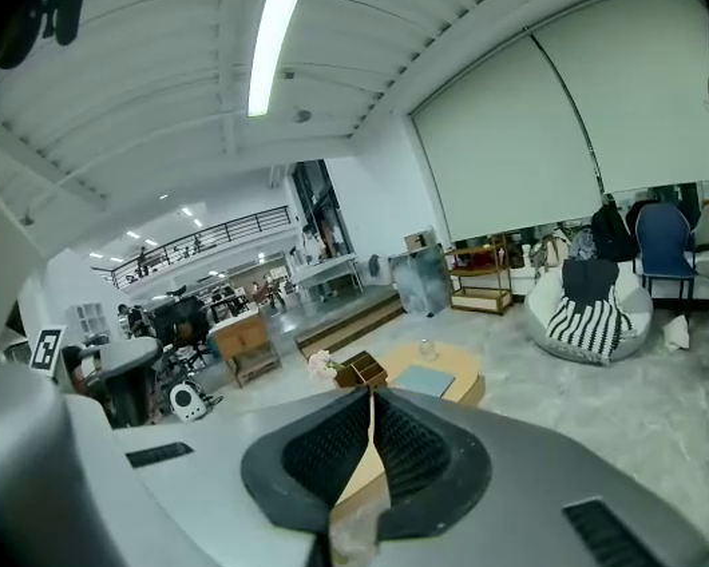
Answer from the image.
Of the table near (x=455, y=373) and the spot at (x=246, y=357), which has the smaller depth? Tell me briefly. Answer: The table near (x=455, y=373), it seems.
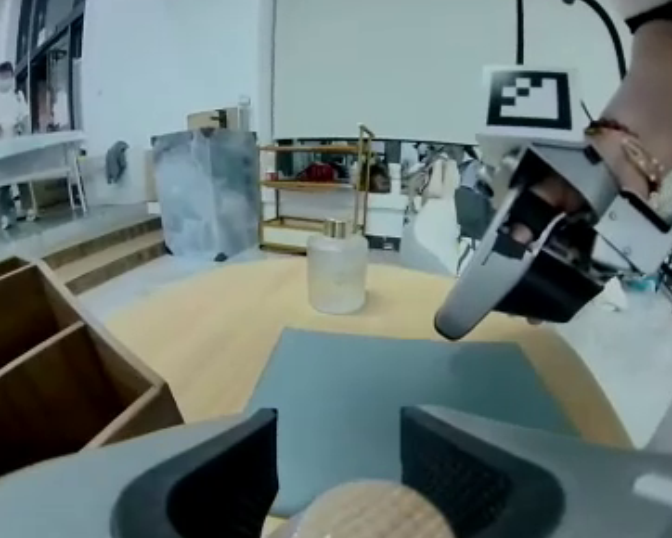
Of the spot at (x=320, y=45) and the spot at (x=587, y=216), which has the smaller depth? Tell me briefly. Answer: The spot at (x=587, y=216), it seems.
